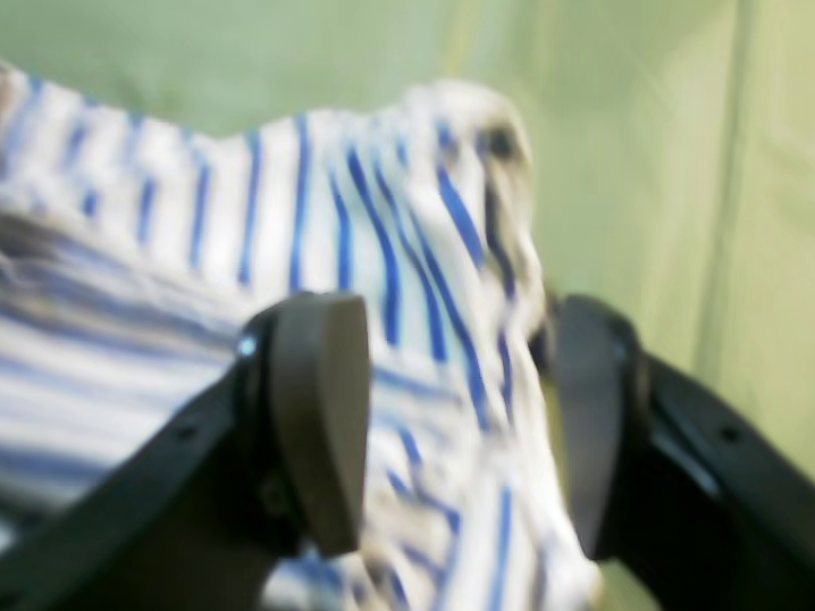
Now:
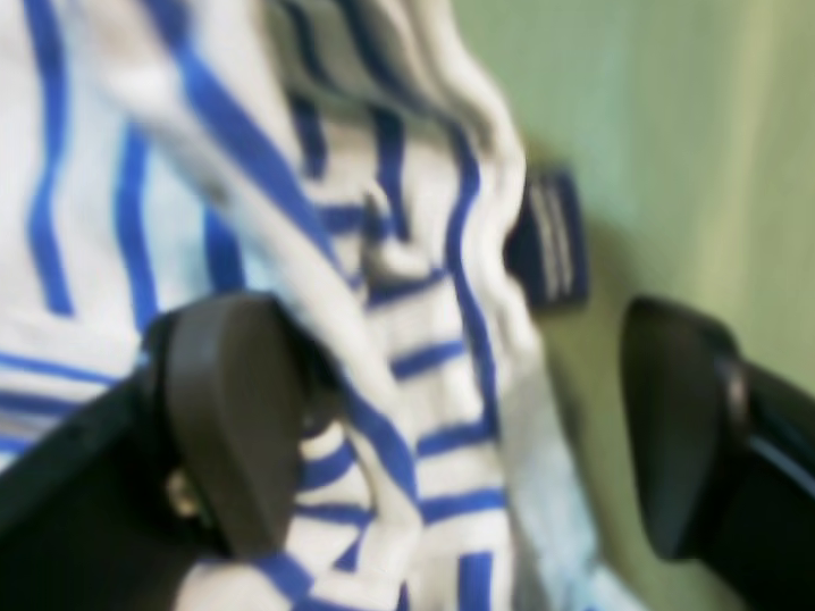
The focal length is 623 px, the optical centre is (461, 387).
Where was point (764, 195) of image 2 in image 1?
[660, 347]
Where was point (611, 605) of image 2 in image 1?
[563, 533]
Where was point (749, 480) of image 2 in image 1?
on the gripper
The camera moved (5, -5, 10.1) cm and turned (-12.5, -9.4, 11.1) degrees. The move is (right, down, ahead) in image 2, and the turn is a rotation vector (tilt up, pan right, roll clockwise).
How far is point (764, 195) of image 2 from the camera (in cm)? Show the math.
Same point in image 1: (660, 347)
Lens distortion: small
Corrected for the turn = (660, 347) rotated by (12.5, 9.4, -11.1) degrees = (765, 145)
Parallax in y = 145 − 195 = -50 px
Pixels from centre = 145 − 387 = -242 px
Depth = (focal length × move down − pixels from centre × move ahead) / parallax = (623 × (-5) − (-242) × 10.1) / (-50) = (-3115 − (-2444.2)) / (-50) = -670.8 / (-50) = 13.4 cm
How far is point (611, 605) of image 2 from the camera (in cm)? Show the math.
Same point in image 1: (563, 533)
Lens distortion: small
Corrected for the turn = (563, 533) rotated by (12.5, 9.4, -11.1) degrees = (682, 366)
Parallax in y = 366 − 605 = -239 px
Pixels from centre = 366 − 387 = -21 px
Depth = (focal length × move down − pixels from centre × move ahead) / parallax = (623 × (-5) − (-21) × 10.1) / (-239) = (-3115 − (-212.1)) / (-239) = -2902.9 / (-239) = 12.1 cm
